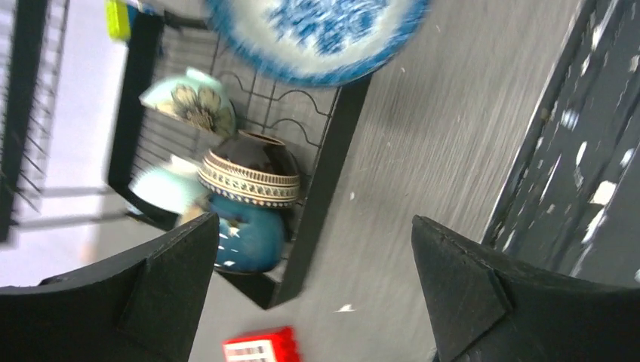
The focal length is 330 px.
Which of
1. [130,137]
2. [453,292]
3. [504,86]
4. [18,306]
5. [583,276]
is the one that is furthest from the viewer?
[130,137]

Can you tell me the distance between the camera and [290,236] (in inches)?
15.02

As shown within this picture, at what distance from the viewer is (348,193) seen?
1.219ft

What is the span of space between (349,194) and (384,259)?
8.1 centimetres

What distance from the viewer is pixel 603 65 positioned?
248 millimetres

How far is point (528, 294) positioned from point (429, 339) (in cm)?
29.4

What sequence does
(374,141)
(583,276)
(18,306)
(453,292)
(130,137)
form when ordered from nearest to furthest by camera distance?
(18,306)
(453,292)
(583,276)
(374,141)
(130,137)

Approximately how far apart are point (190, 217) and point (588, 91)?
36.7cm

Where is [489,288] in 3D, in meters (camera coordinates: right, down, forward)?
(0.042, 0.026, 0.081)

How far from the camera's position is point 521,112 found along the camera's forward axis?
0.915 ft

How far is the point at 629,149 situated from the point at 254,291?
1.193ft

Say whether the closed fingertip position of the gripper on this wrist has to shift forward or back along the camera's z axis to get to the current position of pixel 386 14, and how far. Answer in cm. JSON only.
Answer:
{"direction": "forward", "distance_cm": 2.9}

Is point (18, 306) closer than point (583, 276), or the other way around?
point (18, 306)

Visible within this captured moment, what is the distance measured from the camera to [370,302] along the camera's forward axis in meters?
0.356

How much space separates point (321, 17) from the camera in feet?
0.640

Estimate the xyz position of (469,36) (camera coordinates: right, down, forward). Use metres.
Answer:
(0.140, -0.137, 0.301)

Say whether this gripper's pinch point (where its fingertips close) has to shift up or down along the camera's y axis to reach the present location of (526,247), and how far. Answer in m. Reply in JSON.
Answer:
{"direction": "down", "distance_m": 0.037}

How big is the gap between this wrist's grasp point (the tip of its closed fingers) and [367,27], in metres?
0.116

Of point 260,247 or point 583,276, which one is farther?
point 260,247

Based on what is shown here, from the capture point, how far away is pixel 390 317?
343 millimetres

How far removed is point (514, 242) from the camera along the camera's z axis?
0.921 feet

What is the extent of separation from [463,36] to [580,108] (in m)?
0.117

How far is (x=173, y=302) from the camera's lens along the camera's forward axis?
0.102 metres

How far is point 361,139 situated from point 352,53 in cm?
18.3

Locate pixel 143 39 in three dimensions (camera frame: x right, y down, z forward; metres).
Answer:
(-0.289, -0.235, 0.528)

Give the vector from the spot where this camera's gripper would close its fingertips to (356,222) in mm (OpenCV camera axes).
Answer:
(44, 27, 216)

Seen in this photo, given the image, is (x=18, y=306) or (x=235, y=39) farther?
(x=235, y=39)
